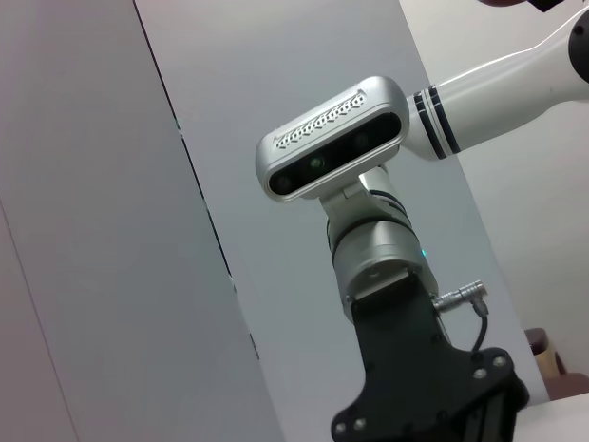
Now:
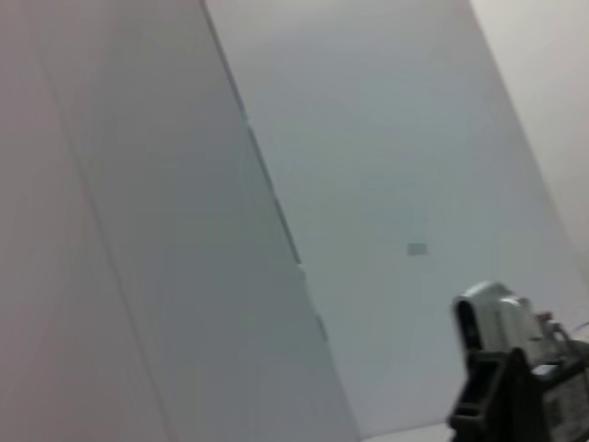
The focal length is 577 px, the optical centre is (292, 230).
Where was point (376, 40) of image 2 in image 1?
[299, 55]
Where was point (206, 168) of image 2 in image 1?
[120, 182]
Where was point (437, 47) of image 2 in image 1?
[358, 64]
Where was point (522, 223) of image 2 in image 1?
[440, 240]
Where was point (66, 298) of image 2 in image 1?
out of view
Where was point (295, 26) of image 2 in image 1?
[216, 37]
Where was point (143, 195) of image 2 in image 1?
[49, 210]
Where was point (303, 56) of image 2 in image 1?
[224, 68]
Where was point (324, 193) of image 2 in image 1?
[246, 208]
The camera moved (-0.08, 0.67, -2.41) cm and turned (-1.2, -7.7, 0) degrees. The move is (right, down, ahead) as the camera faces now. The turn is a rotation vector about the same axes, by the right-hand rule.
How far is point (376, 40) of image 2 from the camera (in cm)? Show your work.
Same point in image 1: (299, 55)
Lens distortion: small
Corrected for the turn = (299, 55) rotated by (1.2, 7.7, 0) degrees = (377, 40)
Shift in x = 377 - 376 = 1 px, too small to triangulate
Depth ~ 91.4 cm
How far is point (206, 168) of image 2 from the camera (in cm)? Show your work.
Same point in image 1: (120, 182)
Lens distortion: small
Corrected for the turn = (120, 182) rotated by (1.2, 7.7, 0) degrees = (201, 171)
Shift in x = 201 - 206 = -5 px, too small to triangulate
Depth ~ 83.3 cm
